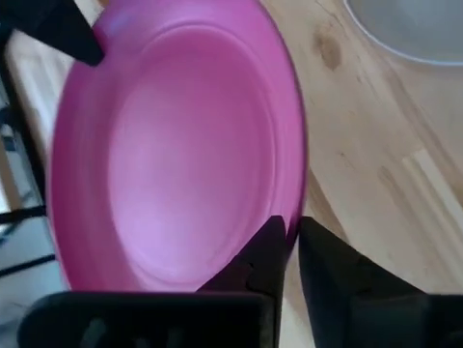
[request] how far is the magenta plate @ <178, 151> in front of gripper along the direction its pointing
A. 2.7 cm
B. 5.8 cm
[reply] B
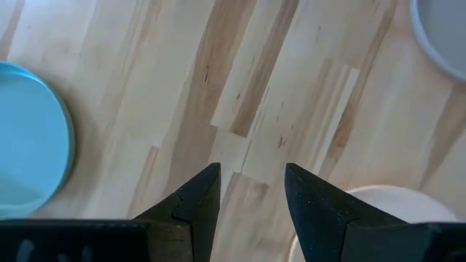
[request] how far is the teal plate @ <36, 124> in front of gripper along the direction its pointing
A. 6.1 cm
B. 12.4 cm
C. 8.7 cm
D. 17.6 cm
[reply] D
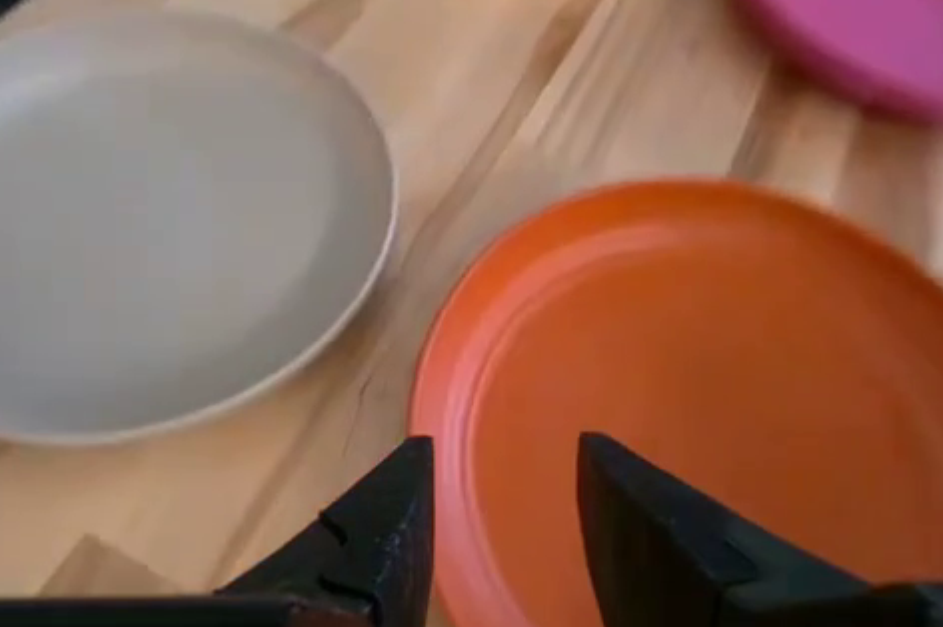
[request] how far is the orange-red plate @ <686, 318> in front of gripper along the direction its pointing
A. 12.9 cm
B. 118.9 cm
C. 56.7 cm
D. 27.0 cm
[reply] A
